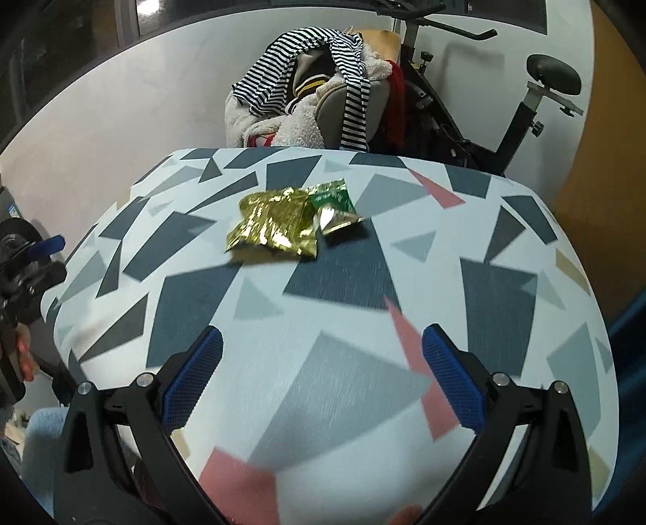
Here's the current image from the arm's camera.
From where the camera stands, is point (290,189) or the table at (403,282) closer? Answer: The table at (403,282).
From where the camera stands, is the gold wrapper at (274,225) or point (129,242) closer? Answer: The gold wrapper at (274,225).
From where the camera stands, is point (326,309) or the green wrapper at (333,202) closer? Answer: Point (326,309).
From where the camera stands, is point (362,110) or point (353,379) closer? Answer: Point (353,379).
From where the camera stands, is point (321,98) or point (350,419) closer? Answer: Point (350,419).
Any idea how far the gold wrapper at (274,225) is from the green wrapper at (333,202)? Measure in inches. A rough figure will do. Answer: 3 inches.
